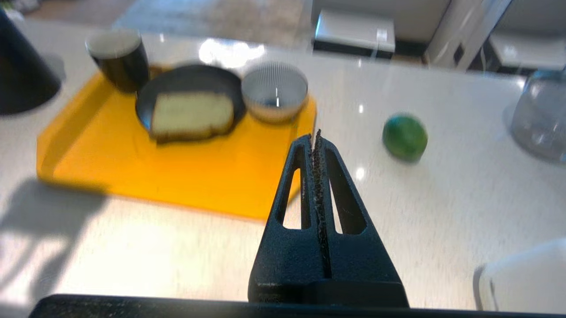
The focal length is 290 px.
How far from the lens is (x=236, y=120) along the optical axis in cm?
51.1

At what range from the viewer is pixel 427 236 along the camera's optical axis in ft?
1.334

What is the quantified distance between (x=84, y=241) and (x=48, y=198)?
0.099 meters

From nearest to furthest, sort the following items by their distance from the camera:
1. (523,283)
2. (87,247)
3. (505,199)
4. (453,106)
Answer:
(523,283)
(87,247)
(505,199)
(453,106)

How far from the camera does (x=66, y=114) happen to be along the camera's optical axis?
18.70 inches

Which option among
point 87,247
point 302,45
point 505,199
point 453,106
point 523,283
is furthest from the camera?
point 302,45

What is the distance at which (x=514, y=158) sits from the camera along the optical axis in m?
0.498

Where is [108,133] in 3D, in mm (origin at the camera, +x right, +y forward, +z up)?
(-305, 490, 47)

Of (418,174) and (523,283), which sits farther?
(418,174)

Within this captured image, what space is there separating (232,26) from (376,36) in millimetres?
1131

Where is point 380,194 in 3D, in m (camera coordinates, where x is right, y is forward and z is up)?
(0.150, 0.443, -0.054)

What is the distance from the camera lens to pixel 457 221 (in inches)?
16.62

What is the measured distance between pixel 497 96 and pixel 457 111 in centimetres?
11.5

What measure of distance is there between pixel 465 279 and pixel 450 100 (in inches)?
14.35

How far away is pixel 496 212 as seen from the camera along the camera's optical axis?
1.425 ft

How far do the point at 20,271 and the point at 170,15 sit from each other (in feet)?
7.947

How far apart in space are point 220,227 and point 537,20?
2494 millimetres

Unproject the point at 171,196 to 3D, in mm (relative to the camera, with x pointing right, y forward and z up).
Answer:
(-168, 424, -54)

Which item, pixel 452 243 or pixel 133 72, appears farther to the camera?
pixel 133 72

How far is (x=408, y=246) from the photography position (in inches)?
15.60

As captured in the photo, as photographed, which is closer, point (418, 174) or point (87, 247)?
point (87, 247)

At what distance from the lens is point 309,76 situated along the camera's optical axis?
60.2 cm

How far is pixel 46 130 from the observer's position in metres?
0.454
